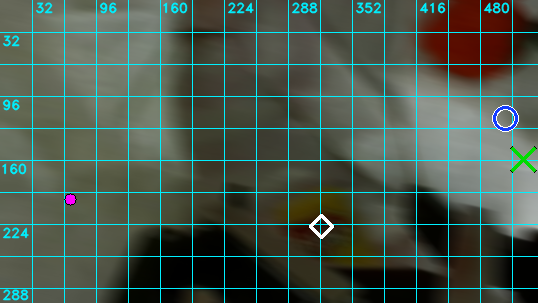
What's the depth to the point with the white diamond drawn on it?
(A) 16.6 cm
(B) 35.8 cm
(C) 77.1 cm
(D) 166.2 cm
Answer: A
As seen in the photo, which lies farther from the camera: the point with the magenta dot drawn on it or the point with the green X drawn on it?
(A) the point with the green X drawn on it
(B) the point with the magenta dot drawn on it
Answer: B
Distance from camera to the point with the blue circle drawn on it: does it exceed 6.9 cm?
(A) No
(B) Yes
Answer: B
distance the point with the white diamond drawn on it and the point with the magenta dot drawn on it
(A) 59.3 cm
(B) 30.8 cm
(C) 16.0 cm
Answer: C
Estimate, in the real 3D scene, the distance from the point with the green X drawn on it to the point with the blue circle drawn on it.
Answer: 2.5 cm
